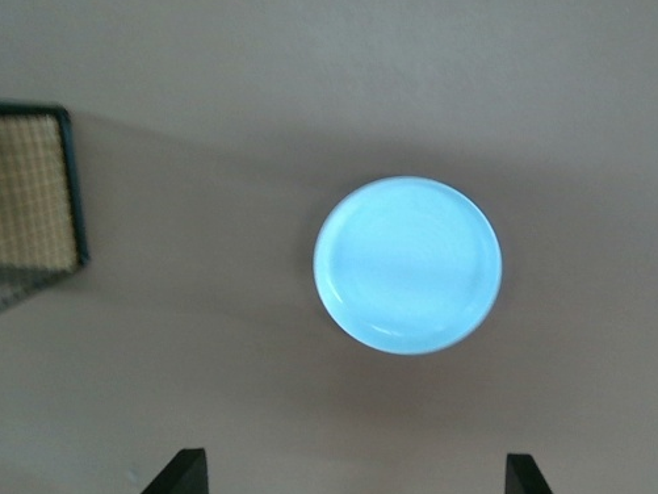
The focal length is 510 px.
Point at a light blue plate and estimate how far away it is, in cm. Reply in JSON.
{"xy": [407, 264], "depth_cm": 52.1}
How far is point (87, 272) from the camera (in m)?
0.54
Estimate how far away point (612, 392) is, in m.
0.57
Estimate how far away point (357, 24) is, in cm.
44.7
